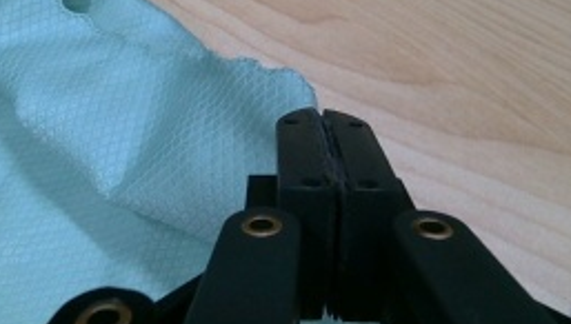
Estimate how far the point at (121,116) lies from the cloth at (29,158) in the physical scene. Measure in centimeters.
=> 5.2 cm
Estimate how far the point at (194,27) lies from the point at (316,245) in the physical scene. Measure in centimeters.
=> 14.8 cm
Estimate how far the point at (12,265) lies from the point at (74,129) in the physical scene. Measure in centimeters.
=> 5.0 cm
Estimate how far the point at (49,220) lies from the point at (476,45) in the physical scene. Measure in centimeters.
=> 17.6 cm
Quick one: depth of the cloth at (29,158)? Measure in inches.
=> 6.7 in
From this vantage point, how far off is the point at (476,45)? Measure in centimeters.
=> 19.9 cm
